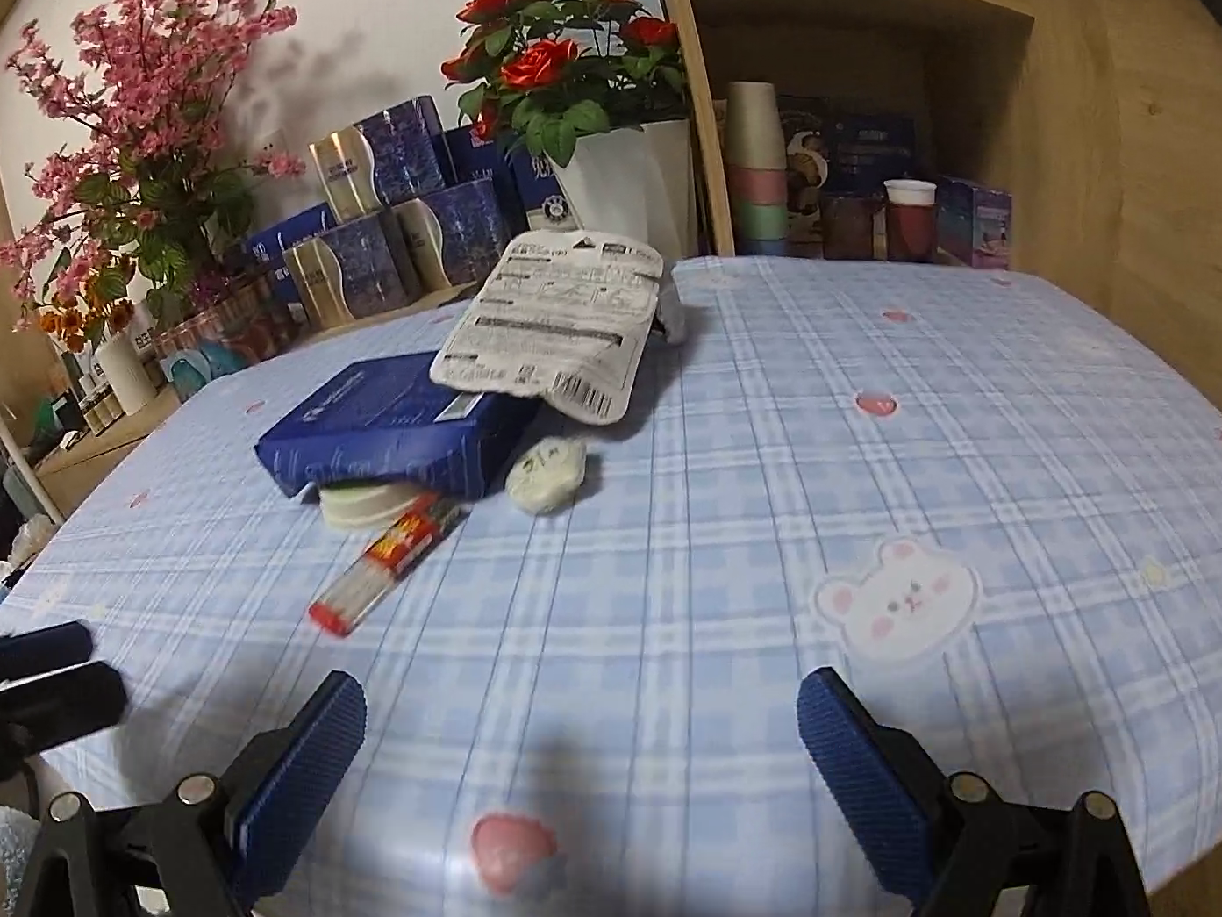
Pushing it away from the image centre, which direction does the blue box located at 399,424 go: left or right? left
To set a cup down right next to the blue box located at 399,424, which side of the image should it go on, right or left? left
